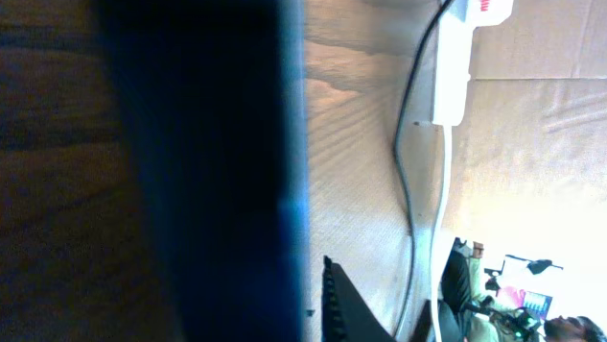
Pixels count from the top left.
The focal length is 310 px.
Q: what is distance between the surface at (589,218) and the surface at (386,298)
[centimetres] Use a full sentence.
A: From the surface at (589,218) to the surface at (386,298) it is 65.3 centimetres.
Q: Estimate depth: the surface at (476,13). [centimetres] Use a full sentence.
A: Relative to the camera, the surface at (476,13) sits at a depth of 27.9 centimetres.
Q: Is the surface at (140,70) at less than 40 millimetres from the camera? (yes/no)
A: no
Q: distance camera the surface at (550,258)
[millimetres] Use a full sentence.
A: The camera sees the surface at (550,258) at a depth of 726 millimetres.
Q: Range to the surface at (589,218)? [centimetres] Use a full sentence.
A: From the lens, the surface at (589,218) is about 66.3 centimetres away.
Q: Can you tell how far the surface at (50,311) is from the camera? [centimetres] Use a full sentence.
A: The surface at (50,311) appears at a camera distance of 6.2 centimetres.
